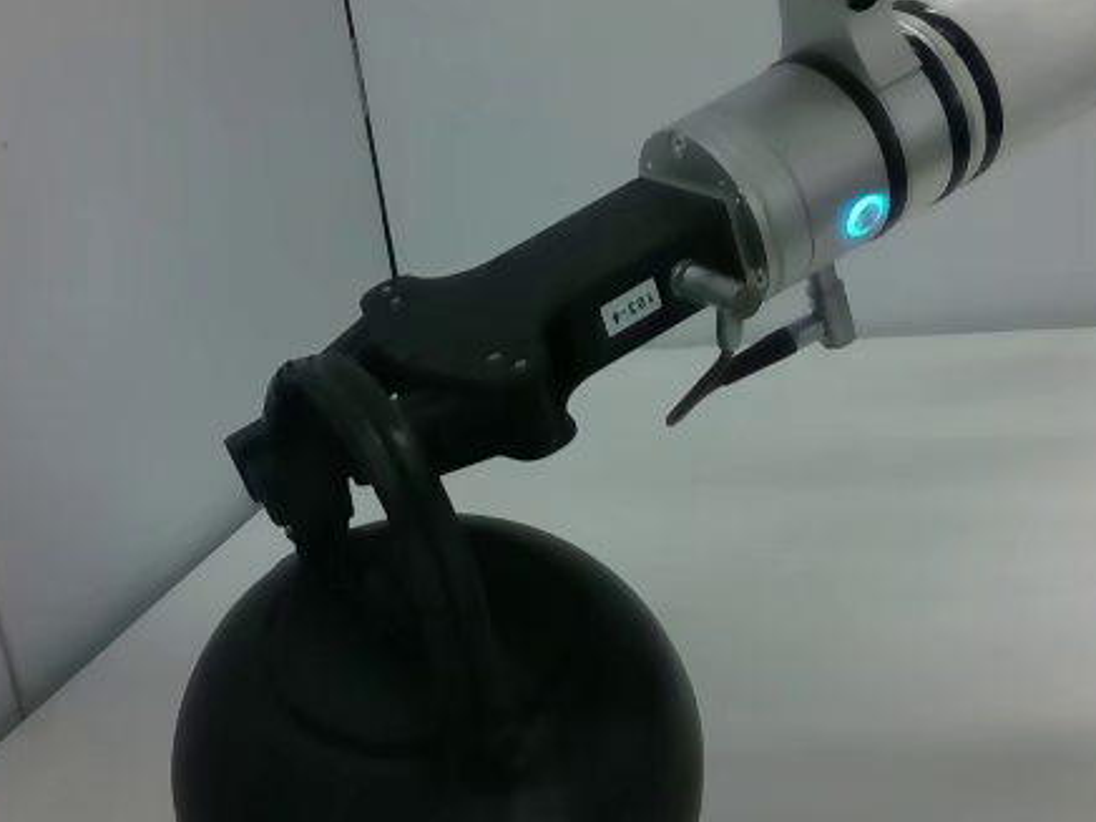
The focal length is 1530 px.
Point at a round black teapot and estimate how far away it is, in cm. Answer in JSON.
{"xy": [441, 727], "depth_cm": 34.9}
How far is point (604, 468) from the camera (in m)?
0.744
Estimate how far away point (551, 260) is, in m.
0.392
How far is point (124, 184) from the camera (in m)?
0.688
